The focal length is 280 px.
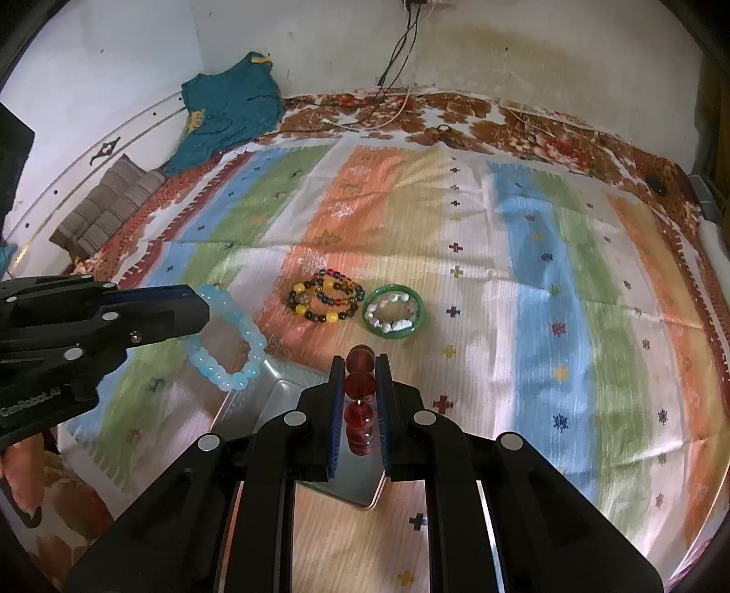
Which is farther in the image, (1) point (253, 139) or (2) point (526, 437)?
(1) point (253, 139)

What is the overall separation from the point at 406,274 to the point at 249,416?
24.8cm

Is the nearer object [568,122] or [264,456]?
[264,456]

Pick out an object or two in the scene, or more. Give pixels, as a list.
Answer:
- tin (292, 392)
- blue bracelet (227, 338)

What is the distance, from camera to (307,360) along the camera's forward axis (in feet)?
0.984

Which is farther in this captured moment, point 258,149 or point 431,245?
point 258,149

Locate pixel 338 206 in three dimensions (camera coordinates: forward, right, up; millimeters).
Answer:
(461, -44, 157)

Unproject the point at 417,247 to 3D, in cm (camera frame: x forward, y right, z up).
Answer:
(38.5, 7.5, 7.2)

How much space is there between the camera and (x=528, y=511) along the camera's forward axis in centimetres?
4.0

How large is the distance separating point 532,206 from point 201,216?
25.88 inches

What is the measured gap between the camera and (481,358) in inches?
10.85

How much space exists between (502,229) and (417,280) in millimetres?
182

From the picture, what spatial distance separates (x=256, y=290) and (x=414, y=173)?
1.230ft

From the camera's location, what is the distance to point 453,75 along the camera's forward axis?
68.3 centimetres

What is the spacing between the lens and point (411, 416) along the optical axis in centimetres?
7.9

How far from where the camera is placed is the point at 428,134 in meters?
0.647

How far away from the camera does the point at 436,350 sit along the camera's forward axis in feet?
0.952

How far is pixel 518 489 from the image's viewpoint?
47 millimetres
